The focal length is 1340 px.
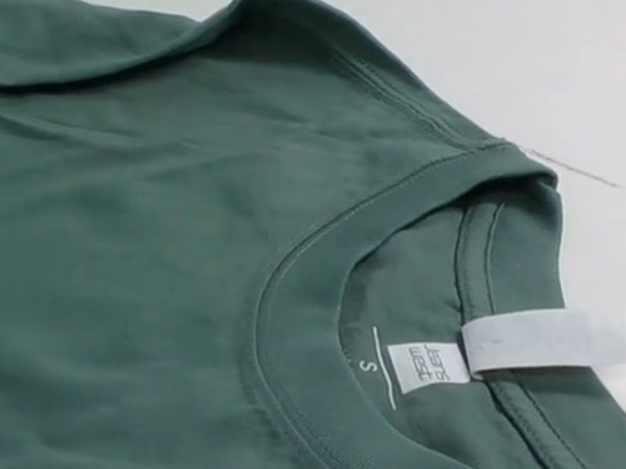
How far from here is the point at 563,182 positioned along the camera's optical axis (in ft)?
1.54

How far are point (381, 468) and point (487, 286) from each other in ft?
0.29

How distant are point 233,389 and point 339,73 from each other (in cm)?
18.6

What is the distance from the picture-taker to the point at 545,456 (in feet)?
1.14

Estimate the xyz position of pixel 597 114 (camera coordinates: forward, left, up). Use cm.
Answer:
(50.7, -10.4, 4.4)

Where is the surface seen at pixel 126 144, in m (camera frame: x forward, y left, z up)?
(0.480, 0.067, 0.033)

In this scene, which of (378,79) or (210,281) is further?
(378,79)

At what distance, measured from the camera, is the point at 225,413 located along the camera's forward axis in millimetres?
360

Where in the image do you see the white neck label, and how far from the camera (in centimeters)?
(551,339), 38.8 centimeters

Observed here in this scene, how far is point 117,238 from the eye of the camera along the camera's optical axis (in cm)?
43.0

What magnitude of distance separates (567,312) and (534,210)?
0.06 meters

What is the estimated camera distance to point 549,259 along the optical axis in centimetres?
42.6

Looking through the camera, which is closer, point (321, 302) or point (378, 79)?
point (321, 302)

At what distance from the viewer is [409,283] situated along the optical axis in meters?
0.41

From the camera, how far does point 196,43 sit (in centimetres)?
53.3

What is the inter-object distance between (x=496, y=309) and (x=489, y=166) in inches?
2.64

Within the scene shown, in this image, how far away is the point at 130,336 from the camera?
0.39 m

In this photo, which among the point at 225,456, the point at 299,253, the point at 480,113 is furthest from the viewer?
the point at 480,113
